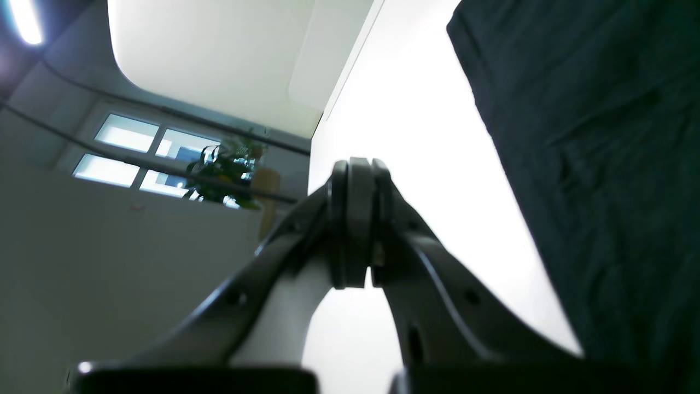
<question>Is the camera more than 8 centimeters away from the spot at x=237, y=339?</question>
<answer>no</answer>
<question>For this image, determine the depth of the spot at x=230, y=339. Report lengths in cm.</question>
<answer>5.3 centimeters</answer>
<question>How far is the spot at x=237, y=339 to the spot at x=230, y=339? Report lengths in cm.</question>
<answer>0.1 centimeters</answer>
